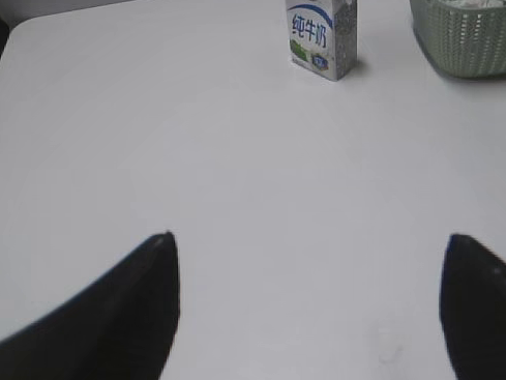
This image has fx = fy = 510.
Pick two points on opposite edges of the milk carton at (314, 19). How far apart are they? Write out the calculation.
Physical span ≈ 6.9 cm
Opposite edges: (287, 19), (356, 19)
Span in the image = 356 - 287 = 69 px
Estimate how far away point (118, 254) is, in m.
0.40
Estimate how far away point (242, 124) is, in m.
0.50
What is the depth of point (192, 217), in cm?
42.4
